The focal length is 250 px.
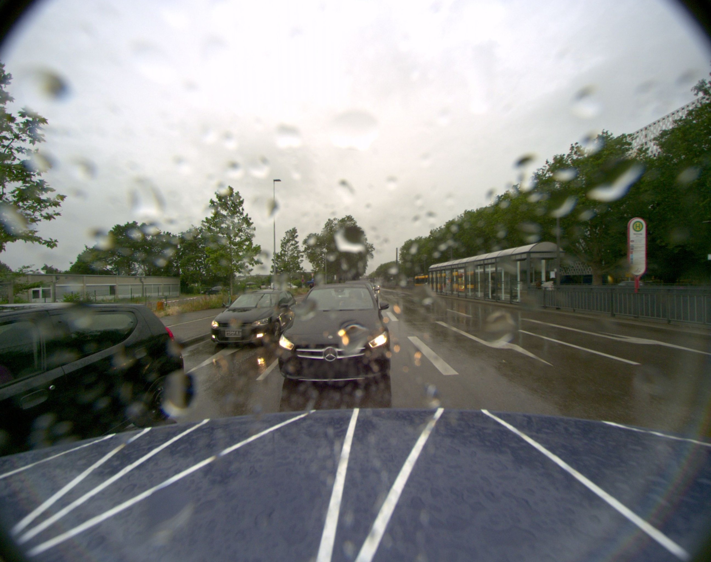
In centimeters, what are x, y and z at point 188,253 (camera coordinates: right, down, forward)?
(-3694, -655, 5476)

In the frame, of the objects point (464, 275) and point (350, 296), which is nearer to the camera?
point (350, 296)

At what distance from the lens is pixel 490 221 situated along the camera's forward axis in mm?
42294

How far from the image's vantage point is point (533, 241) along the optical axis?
40942 millimetres

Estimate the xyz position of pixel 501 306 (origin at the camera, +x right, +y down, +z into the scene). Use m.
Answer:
(7.79, 1.21, 13.41)

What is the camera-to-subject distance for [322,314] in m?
5.87

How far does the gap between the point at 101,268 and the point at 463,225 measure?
89960mm

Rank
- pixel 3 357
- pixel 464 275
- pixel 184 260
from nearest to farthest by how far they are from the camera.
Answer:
pixel 3 357, pixel 464 275, pixel 184 260

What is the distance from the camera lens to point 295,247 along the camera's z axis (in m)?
30.9

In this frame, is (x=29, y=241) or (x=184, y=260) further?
(x=184, y=260)

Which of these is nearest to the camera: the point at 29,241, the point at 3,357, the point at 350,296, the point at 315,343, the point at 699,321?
the point at 3,357

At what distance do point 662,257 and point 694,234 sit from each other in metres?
16.5

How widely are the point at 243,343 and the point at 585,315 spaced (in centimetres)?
1168

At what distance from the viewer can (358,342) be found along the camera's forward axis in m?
3.53

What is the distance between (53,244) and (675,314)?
59.9 ft

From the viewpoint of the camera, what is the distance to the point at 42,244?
26.2 ft

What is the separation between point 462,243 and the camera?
58042mm

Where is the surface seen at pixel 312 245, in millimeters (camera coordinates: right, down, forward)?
(-11360, -9959, 64451)

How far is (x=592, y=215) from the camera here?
2927cm

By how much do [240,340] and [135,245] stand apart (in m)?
74.5

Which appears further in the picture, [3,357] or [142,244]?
[142,244]

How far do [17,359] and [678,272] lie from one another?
60964mm

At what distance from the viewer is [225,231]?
1780 centimetres
